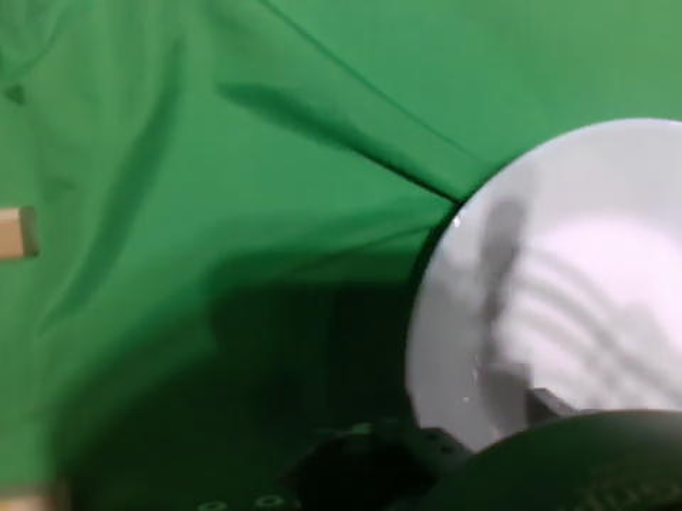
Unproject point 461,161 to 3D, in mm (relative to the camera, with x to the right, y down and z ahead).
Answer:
(53, -42, 283)

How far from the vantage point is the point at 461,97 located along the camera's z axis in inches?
11.22

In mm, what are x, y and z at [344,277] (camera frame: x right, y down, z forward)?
(2, 10, 287)

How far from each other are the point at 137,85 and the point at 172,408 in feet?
0.445

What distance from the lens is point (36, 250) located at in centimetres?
26.6

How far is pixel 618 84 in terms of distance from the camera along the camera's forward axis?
295mm

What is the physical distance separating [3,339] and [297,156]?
143 mm

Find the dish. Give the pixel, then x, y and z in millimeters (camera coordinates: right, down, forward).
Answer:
(623, 270), at (133, 7, 300)

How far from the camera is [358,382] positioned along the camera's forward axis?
0.293 metres

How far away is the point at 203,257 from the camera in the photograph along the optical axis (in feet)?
0.911

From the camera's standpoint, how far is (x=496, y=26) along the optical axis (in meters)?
0.284

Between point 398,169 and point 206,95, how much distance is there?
0.087 metres

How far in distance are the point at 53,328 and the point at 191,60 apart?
12.5 centimetres

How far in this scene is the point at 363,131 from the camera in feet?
0.897

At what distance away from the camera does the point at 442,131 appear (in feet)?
0.934

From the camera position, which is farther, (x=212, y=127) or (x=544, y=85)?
(x=544, y=85)
